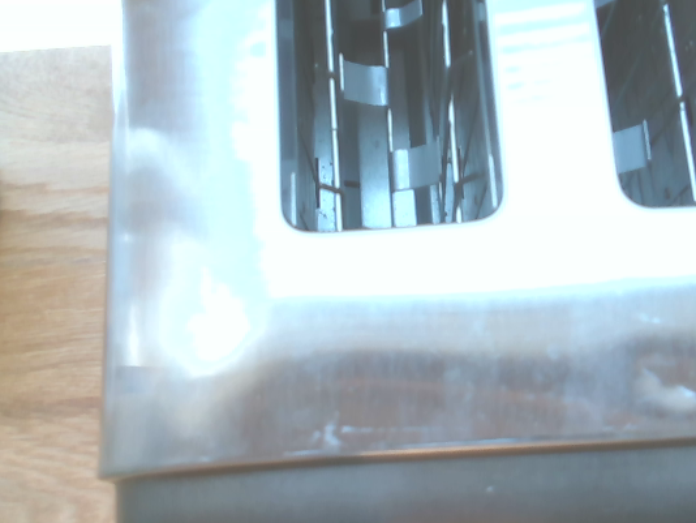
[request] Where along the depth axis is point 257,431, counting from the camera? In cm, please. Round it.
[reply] 12 cm
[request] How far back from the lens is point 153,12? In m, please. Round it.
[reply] 0.14 m
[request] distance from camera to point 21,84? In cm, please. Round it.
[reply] 30 cm
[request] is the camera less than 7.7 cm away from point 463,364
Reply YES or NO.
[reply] NO
